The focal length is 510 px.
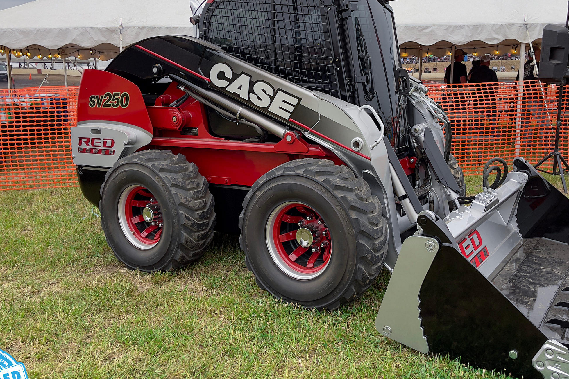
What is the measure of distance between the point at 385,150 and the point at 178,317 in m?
1.80

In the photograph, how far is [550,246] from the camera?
4003 mm

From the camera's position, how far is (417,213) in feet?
11.2

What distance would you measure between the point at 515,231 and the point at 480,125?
467cm

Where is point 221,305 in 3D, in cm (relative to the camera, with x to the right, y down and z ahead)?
(-44, 82, 361)

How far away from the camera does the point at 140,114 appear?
427 centimetres

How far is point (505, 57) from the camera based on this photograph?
25.4m

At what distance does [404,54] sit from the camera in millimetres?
13472

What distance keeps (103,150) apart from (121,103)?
0.46m

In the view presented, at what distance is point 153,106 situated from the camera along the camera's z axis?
4358mm

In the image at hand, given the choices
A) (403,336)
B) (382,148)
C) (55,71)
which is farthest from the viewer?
(55,71)

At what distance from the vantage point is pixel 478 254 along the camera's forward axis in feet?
11.1

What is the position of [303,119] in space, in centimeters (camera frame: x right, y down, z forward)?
(14, -49, 350)

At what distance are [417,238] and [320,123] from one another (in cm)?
112

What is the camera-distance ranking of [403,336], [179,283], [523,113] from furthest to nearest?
[523,113]
[179,283]
[403,336]

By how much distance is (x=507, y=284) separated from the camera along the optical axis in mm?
3394

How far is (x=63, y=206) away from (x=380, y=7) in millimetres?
4614

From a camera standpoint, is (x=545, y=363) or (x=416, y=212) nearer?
(x=545, y=363)

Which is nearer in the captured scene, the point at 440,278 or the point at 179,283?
the point at 440,278

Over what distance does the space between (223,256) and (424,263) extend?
88.5 inches

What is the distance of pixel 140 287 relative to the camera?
4033mm

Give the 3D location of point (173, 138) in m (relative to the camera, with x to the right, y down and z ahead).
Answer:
(-0.94, -0.44, 4.34)

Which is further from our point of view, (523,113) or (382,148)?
(523,113)
